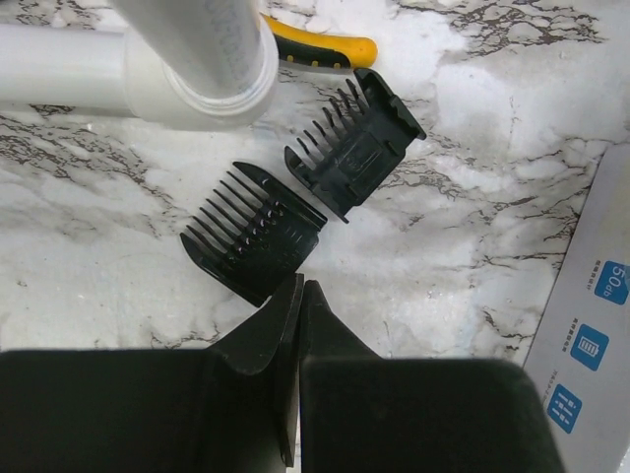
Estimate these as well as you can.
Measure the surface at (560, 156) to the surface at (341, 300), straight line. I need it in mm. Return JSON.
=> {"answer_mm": 122}
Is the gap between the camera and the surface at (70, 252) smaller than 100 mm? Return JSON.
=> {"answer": false}
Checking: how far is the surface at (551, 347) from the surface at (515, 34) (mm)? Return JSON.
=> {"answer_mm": 142}
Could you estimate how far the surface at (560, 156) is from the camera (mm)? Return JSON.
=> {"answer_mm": 177}
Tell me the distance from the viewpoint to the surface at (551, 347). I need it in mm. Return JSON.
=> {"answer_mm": 179}
